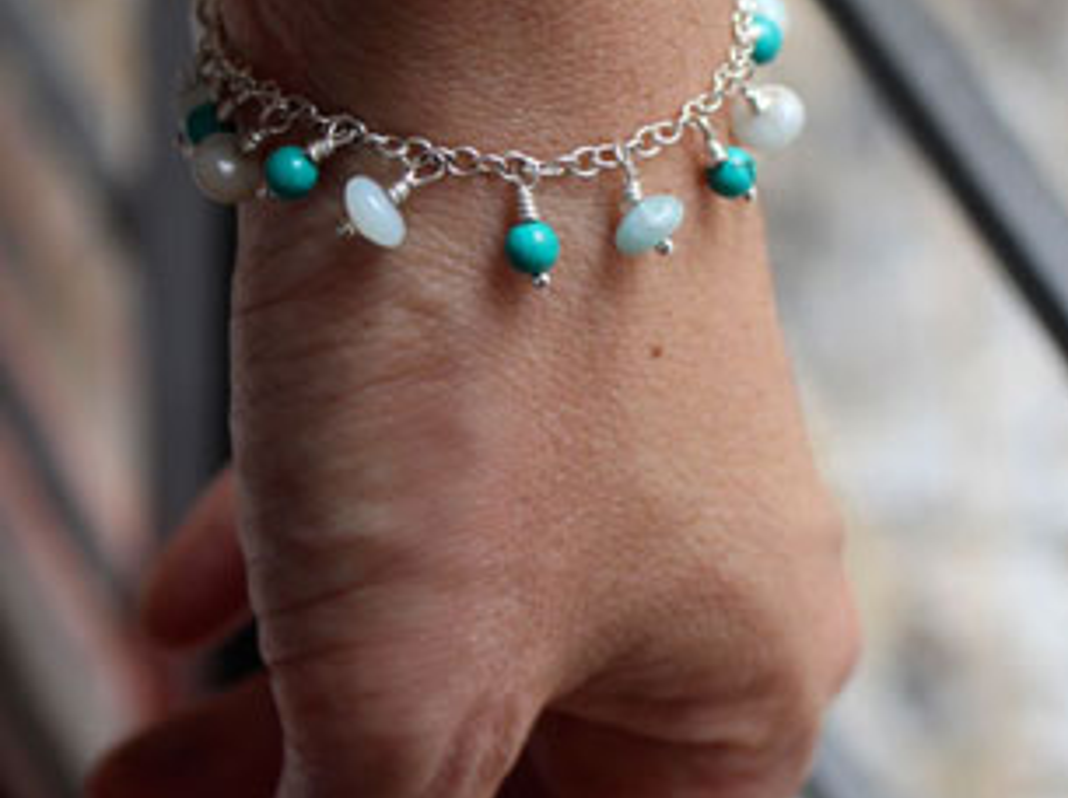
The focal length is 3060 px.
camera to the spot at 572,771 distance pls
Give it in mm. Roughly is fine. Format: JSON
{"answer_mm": 362}
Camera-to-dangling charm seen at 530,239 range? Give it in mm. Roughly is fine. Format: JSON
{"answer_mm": 306}
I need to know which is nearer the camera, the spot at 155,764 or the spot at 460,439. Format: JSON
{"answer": "spot at 460,439"}
